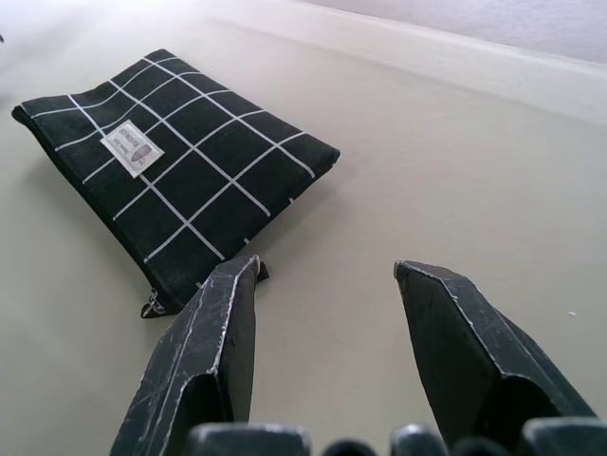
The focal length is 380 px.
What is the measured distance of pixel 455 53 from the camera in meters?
0.266

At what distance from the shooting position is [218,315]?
6.6 centimetres

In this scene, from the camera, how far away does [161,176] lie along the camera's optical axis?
0.770ft

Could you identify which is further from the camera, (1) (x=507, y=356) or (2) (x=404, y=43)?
(2) (x=404, y=43)

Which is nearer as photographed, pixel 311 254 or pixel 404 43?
pixel 311 254

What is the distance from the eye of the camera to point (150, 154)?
24.7 centimetres

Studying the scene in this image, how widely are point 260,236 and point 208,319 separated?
0.487 ft

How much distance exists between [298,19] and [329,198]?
19.2 centimetres

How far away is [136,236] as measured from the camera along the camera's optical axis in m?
0.214

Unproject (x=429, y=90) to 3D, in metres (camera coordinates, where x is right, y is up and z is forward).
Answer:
(0.088, 0.092, 0.250)

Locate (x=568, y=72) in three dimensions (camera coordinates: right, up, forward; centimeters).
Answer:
(17.4, 10.0, 23.9)

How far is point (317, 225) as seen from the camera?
0.210 metres

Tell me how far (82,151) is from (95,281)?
9.8cm

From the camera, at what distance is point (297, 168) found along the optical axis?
0.219m

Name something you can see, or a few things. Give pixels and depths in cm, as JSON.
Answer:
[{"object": "pouch", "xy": [179, 161], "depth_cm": 23.8}]

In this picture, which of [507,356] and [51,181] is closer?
[507,356]

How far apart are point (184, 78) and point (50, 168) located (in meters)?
0.122

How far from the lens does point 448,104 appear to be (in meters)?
0.241
